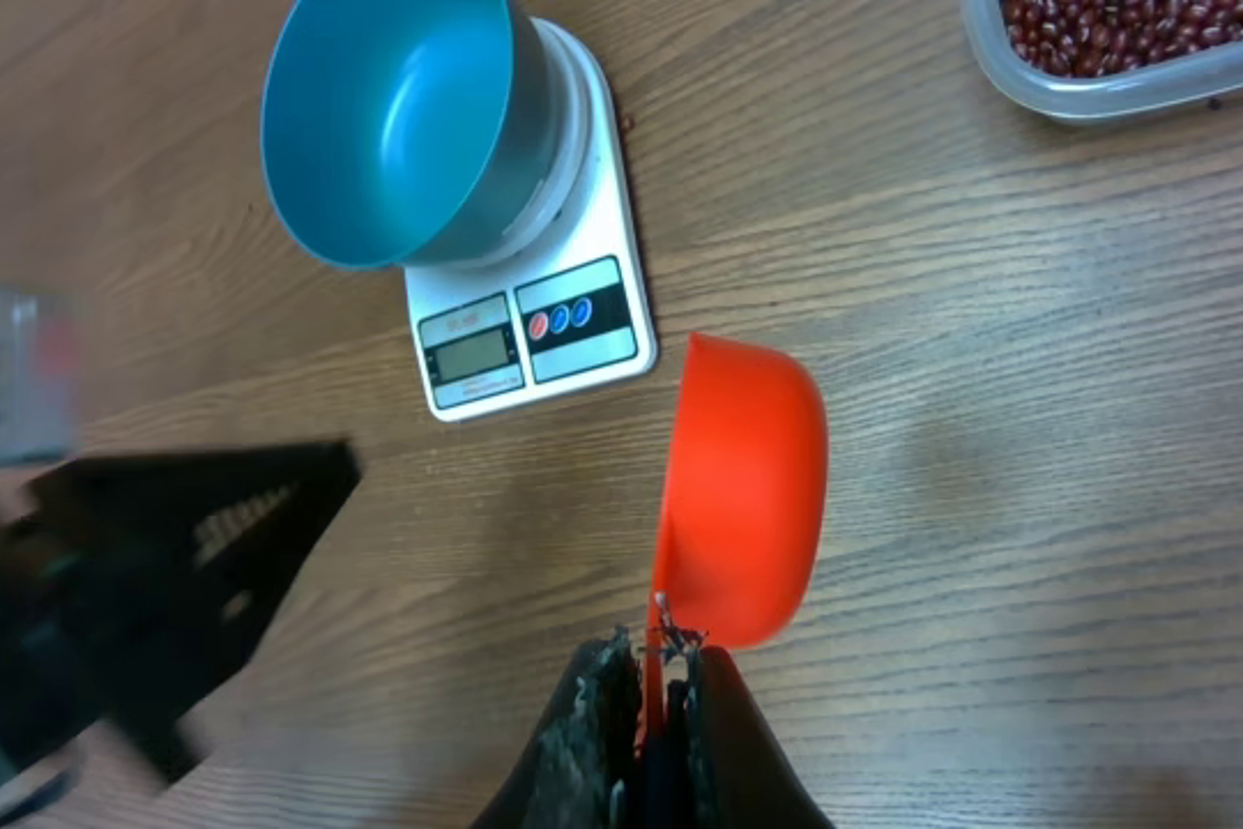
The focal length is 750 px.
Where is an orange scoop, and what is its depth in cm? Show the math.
Location: (746, 457)
Opposite edges: (660, 532), (815, 554)
Size in the image = sqrt((815 - 660)**2 + (554 - 532)**2) = 157 px
True size ~ 2.7 cm
Depth = focal length * true size / size in the image = 750 * 2.7 / 157 = 12.9 cm
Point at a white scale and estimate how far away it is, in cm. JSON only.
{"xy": [532, 323], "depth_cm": 41.2}
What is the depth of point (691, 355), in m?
0.13
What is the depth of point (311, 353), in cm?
51.9
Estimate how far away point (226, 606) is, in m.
0.22
